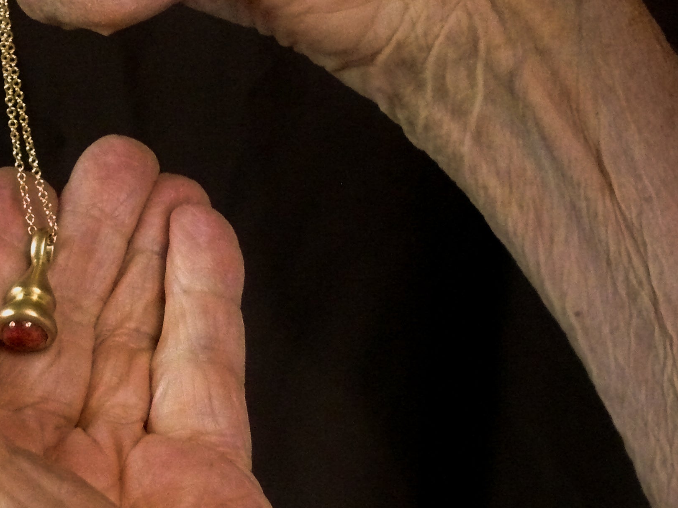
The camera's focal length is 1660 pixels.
(1) Where along the depth axis is the gold pendant near <29, 303>, counting from the camera in meters? Leave out the unit.
Solution: 0.321
(2) What's the grasp width for the gold pendant near <29, 303> in meters? Leave out the unit.
Solution: 0.010
(3) Tell me the actual length of the gold pendant near <29, 303>. [meters] Leave out the unit.
Solution: 0.024
